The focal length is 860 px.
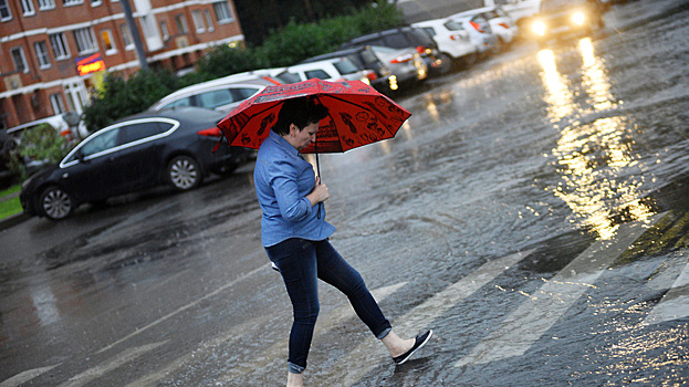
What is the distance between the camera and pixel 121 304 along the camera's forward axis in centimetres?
844

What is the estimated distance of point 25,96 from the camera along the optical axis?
2133 inches

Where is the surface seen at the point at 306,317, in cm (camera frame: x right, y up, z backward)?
(-21, -70, -481)

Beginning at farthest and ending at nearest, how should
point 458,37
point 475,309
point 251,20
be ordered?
1. point 251,20
2. point 458,37
3. point 475,309

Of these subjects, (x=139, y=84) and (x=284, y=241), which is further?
(x=139, y=84)

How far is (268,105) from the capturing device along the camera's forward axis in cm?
473

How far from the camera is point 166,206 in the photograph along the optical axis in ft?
48.8

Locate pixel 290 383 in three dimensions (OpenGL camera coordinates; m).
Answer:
(-0.31, -1.07, -4.85)

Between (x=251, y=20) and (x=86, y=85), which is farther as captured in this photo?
(x=251, y=20)

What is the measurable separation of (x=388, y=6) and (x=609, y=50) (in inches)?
957

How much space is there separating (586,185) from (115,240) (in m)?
7.00

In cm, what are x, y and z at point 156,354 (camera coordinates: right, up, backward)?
(-141, -121, -643)

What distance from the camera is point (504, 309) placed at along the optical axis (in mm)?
5531

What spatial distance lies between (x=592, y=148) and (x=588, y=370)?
247 inches

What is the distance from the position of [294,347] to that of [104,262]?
21.9ft

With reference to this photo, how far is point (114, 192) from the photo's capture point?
16484 millimetres

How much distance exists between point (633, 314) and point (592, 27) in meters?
25.7

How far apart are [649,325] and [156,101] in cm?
2147

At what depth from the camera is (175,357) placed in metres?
6.21

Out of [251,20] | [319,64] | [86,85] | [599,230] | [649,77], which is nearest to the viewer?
[599,230]

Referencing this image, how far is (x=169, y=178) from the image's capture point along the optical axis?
16281 mm

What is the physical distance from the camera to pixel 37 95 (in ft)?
180

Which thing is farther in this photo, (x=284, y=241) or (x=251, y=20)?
(x=251, y=20)
